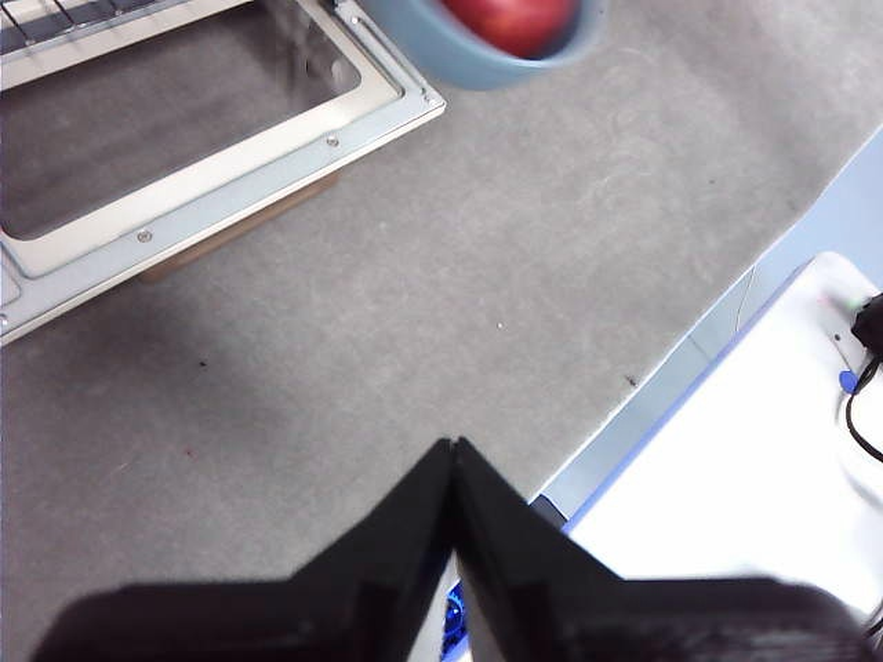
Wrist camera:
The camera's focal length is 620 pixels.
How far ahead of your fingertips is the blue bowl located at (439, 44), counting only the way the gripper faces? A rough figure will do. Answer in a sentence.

Ignoring sideways offset, the blue bowl located at (439, 44) is ahead of the fingertips along the gripper's axis by 0.21 meters.

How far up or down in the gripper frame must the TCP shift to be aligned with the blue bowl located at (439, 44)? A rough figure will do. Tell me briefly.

The gripper should go 0.09 meters up.

